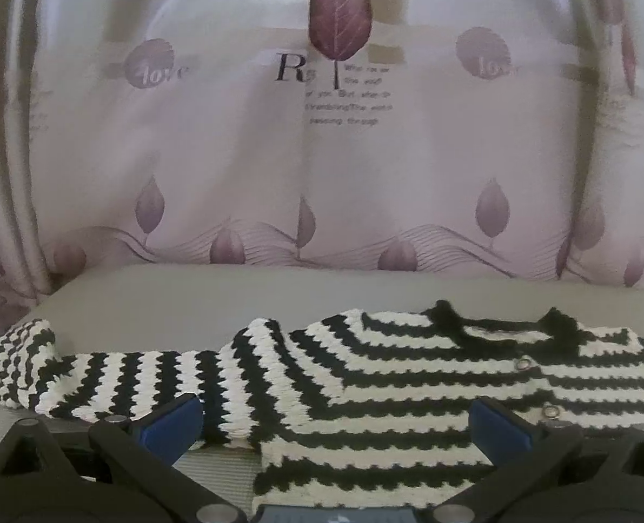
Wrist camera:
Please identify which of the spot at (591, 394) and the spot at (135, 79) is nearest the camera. the spot at (591, 394)
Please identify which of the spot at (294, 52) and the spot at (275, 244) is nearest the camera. the spot at (294, 52)
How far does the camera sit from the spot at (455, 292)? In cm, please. roughly 52.3 centimetres
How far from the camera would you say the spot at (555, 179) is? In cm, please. roughly 52.1 centimetres
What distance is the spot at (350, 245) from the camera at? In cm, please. roughly 57.4 centimetres
